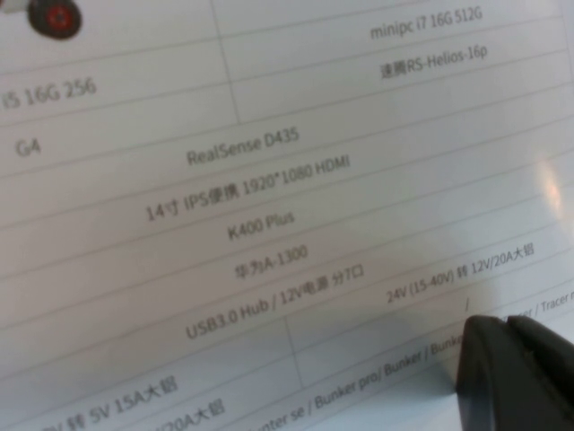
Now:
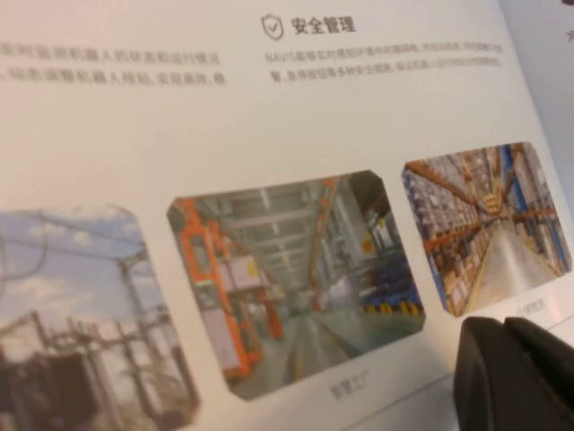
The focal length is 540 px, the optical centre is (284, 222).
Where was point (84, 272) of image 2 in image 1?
out of view
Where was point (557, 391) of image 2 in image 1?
on the gripper
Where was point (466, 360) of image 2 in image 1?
on the gripper
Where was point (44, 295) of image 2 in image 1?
out of view
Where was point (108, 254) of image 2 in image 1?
out of view
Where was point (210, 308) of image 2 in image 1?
out of view
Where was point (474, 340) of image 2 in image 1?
on the gripper
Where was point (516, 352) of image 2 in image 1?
on the gripper
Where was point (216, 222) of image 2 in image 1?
out of view
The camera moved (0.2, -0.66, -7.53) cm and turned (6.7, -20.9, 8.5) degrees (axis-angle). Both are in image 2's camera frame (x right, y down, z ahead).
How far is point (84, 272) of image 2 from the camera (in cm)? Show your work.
In image 1: out of view, so can't triangulate
Depth: about 10.3 cm
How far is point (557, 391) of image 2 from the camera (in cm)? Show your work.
In image 1: it moves with the camera, so can't triangulate
Depth: about 8.4 cm
